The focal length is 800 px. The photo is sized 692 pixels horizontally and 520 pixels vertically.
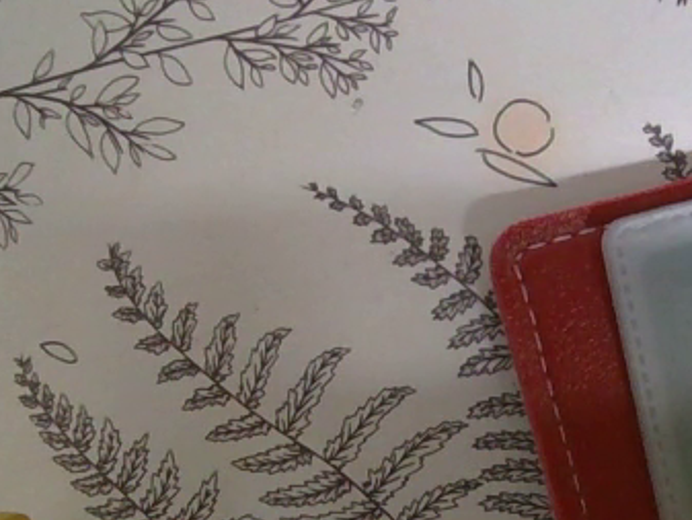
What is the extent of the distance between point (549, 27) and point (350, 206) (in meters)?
0.034

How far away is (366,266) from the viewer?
0.340ft

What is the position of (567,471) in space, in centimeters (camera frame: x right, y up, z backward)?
(2.7, -2.6, -9.7)

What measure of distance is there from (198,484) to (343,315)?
0.030 meters

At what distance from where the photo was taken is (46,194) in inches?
4.35

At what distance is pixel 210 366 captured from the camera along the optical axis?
4.25 inches

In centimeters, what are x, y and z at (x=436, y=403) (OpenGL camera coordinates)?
(1.2, -1.9, -10.3)

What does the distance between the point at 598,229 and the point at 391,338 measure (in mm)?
30

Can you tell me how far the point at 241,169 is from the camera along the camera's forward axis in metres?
0.106

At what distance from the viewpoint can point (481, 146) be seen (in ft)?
0.330

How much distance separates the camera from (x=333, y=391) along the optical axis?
0.105 metres

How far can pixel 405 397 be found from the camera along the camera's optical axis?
10.4 centimetres

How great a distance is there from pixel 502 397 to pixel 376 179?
32 mm

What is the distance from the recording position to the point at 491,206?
0.101 meters

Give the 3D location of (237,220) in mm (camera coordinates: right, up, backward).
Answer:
(-14, 5, -106)

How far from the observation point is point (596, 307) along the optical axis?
95 millimetres

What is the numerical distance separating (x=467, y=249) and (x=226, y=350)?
3.4cm
